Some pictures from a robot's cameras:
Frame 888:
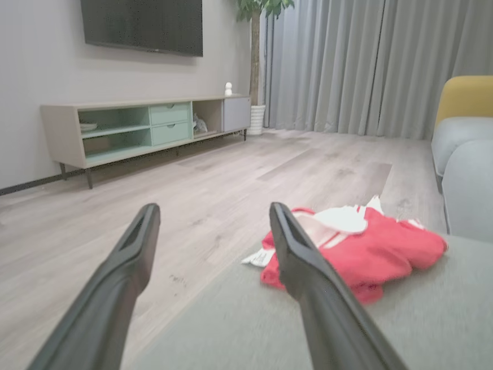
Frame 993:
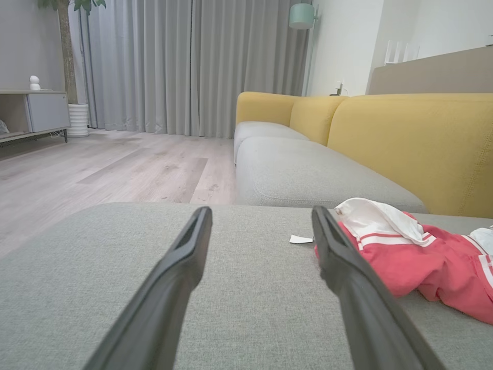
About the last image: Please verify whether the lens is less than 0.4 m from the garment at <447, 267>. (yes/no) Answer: Yes.
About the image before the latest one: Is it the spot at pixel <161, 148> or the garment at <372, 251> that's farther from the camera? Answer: spot at pixel <161, 148>
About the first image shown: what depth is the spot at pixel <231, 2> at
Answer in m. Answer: 3.00
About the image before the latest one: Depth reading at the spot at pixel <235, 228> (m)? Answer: 1.23
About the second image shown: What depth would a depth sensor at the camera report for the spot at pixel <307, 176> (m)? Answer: 0.80
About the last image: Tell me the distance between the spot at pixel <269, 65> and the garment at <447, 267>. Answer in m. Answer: 3.70
